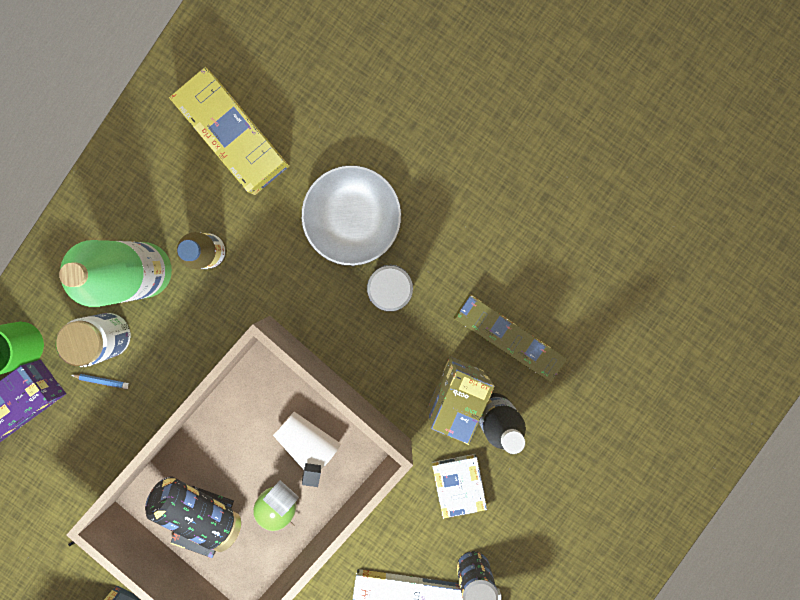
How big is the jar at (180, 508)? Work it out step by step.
Physical size ≈ 14.6 cm
Edge pixels: (150, 493), (237, 536)
Size in pixels = √((237 − 150)² + (536 − 493)²) = 97 px
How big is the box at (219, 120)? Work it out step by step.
Physical size ≈ 18.9 cm
Edge pixels: (188, 82), (270, 181)
Size in pixels = √((270 − 188)² + (181 − 82)²) = 129 px
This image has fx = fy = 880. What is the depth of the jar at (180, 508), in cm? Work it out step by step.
Depth = focal length × physical size / size in pixels = 880 × 14.6 / 97 = 132.5 cm
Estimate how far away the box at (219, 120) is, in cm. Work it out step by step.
Depth = focal length × physical size / size in pixels = 880 × 18.9 / 129 = 128.9 cm
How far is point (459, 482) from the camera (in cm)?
138.5
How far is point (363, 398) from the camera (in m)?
1.40
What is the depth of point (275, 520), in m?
1.34
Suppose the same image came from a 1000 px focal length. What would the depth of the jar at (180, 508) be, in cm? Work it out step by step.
Depth = focal length × physical size / size in pixels = 1000 × 14.6 / 97 = 150.5 cm
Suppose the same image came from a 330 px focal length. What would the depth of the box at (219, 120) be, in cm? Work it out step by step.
Depth = focal length × physical size / size in pixels = 330 × 18.9 / 129 = 48.3 cm
